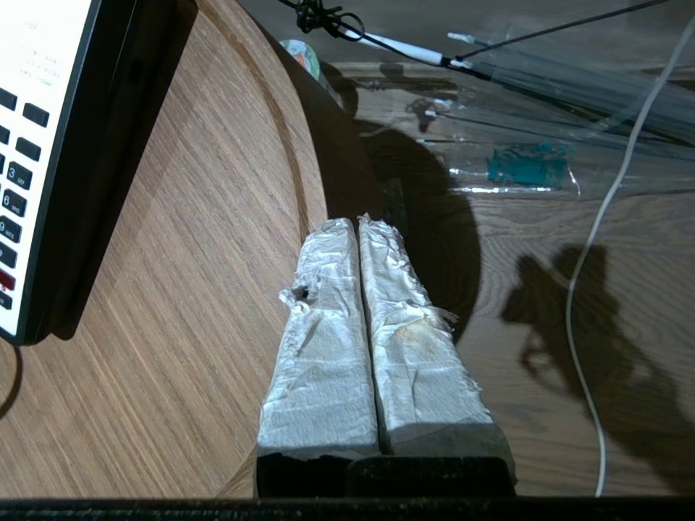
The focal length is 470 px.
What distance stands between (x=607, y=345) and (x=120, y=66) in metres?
0.782

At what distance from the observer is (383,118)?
2.682 feet

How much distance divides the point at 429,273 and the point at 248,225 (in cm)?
61.1

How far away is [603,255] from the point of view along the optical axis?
2.443ft

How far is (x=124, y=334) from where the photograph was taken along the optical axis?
0.862 ft

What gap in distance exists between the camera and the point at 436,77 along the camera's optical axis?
2.489ft

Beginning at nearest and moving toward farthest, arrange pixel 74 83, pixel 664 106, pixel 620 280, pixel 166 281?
1. pixel 74 83
2. pixel 166 281
3. pixel 664 106
4. pixel 620 280

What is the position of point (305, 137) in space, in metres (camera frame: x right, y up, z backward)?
(-0.020, 0.058, -0.219)

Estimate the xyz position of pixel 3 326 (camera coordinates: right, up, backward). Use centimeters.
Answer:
(-19.3, -3.7, -24.4)

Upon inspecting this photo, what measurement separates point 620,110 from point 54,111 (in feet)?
1.958

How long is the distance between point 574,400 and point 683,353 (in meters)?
0.170

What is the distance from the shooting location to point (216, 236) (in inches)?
9.58

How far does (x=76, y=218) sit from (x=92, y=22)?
0.097m

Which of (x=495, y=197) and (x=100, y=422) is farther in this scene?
(x=495, y=197)

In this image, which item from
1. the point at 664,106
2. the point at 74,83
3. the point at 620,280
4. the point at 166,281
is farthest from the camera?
the point at 620,280

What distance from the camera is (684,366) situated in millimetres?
733

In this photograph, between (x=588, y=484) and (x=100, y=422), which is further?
(x=588, y=484)

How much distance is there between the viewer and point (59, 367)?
276 millimetres

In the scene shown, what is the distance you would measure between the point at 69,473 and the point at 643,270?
0.782 m

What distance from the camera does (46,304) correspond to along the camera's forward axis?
242 mm

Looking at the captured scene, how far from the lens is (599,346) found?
2.487 ft

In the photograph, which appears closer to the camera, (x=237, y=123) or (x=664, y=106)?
(x=237, y=123)

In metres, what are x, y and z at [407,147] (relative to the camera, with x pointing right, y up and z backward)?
(0.102, 0.195, -0.809)
